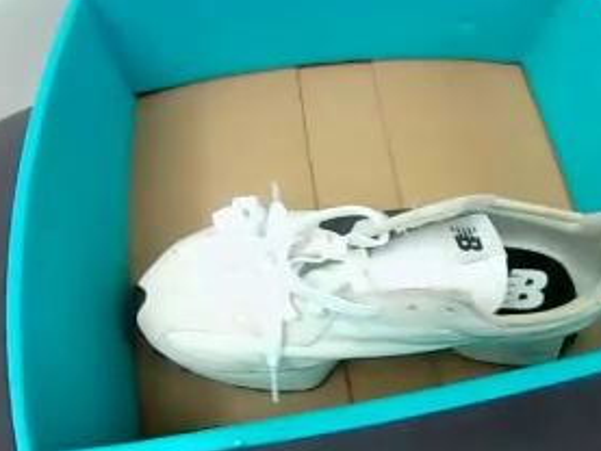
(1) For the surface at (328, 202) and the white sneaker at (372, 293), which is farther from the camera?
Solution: The surface at (328, 202) is further away.
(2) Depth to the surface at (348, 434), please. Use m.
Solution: Maybe 0.273 m.
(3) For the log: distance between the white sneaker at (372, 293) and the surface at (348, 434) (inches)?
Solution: roughly 4.8 in
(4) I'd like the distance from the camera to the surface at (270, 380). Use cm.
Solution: 24.4 cm.
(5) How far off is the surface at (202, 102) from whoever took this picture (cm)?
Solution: Looks like 37.7 cm.
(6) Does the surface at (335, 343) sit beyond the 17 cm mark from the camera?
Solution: yes
